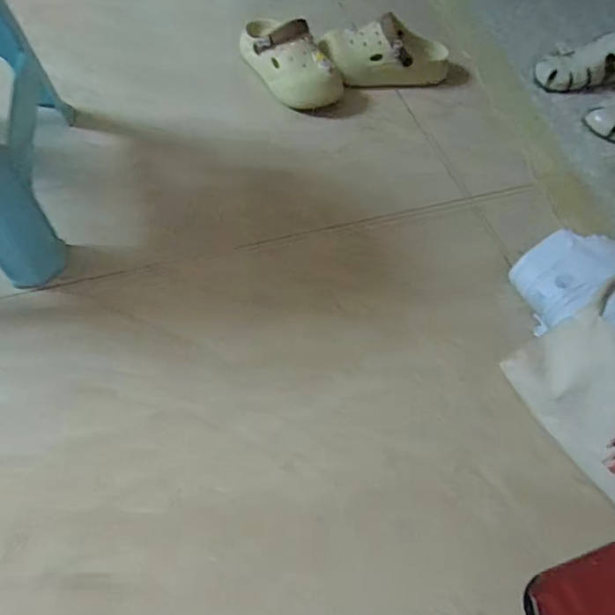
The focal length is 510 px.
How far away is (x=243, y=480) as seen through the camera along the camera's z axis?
1.885 ft

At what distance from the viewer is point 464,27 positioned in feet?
3.401

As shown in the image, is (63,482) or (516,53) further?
(516,53)

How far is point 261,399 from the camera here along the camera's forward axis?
24.66 inches

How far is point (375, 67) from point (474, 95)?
0.642 ft

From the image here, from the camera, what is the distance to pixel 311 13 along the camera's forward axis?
1126 millimetres

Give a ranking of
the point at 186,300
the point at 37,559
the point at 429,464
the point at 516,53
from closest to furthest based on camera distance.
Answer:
the point at 37,559
the point at 429,464
the point at 186,300
the point at 516,53

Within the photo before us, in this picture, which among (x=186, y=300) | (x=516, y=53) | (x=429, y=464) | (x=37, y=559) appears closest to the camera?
(x=37, y=559)

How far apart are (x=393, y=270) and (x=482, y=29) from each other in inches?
25.42

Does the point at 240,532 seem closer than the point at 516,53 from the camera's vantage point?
Yes

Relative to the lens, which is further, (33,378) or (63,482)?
(33,378)

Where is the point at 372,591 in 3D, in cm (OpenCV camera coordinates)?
(6.8, 29.9, 53.2)

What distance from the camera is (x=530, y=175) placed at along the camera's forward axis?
0.854 meters

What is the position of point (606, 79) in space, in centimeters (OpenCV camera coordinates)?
(55.6, -42.4, 94.0)

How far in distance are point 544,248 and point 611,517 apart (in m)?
0.345

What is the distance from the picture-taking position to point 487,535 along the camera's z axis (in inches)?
22.34

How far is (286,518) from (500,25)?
1.045 metres

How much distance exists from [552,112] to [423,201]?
31.4cm

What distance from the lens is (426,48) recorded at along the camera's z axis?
0.934 m

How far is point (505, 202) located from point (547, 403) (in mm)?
366

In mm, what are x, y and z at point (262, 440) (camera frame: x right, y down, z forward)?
(-53, 157, 595)

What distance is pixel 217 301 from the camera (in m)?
0.704

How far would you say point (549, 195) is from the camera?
0.827 m
